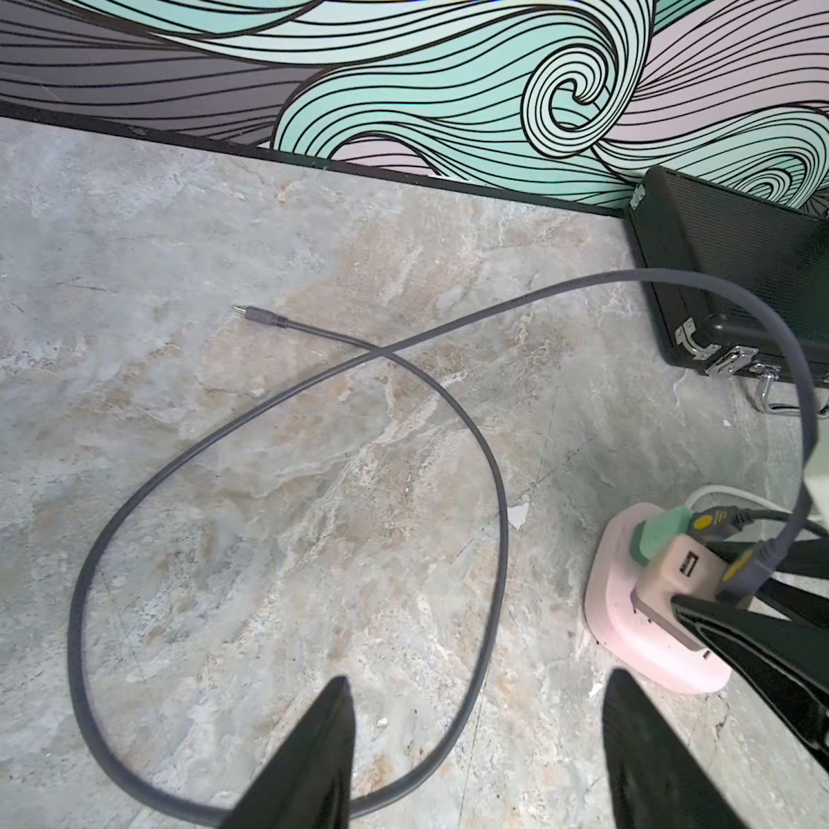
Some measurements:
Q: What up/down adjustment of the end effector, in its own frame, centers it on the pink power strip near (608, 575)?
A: Down: 130 mm.
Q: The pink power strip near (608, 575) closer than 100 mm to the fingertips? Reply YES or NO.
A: NO.
